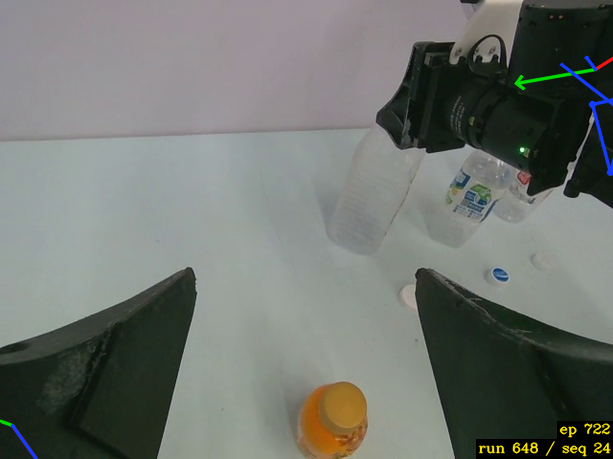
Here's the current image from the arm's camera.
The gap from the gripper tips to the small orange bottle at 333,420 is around 21.4 cm.
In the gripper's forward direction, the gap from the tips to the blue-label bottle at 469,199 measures 29.0 cm.
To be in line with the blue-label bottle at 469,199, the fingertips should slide 23.0 cm right.
